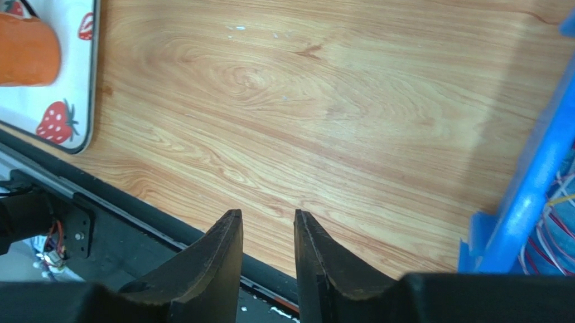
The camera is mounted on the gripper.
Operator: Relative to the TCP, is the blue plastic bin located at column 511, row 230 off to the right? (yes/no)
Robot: Yes
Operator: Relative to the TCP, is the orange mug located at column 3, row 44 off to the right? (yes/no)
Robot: No
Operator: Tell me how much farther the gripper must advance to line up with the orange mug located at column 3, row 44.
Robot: 28.5 cm in the pointing direction.
